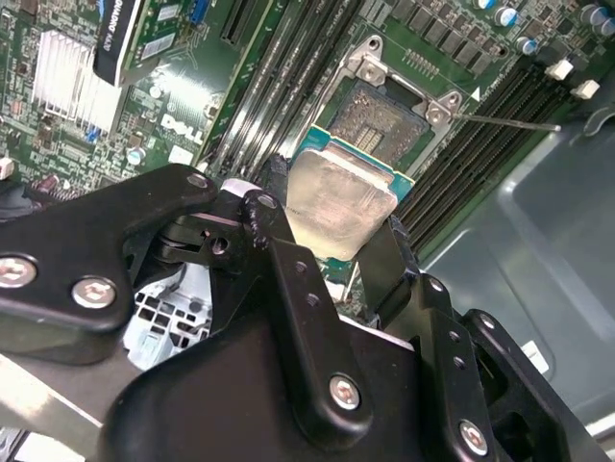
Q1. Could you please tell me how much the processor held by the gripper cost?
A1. I'm sorry, but the photo can't tell me what the processor cost.

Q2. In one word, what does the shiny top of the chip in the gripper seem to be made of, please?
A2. Metal

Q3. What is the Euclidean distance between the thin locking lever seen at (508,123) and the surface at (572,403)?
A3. 5.8 inches

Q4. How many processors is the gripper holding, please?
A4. Just one

